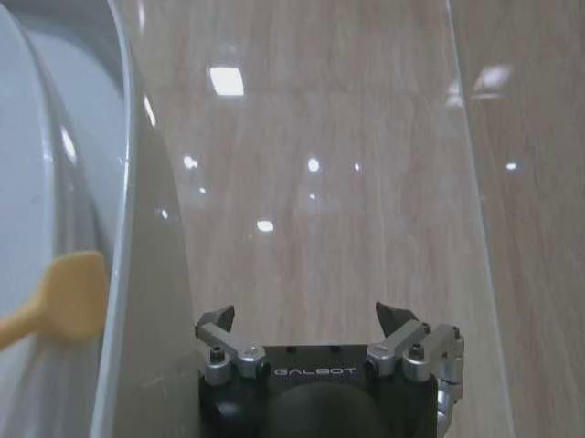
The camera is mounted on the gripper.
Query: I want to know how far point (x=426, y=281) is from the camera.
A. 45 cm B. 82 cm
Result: A. 45 cm
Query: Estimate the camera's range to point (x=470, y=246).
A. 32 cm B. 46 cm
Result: B. 46 cm
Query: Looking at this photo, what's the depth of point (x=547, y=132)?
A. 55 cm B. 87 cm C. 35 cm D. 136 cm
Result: C. 35 cm
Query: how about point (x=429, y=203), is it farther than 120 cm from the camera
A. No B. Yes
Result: A. No
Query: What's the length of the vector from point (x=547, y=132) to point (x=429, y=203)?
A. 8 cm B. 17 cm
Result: B. 17 cm
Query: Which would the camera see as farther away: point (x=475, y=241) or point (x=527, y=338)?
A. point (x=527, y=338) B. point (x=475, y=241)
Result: B. point (x=475, y=241)
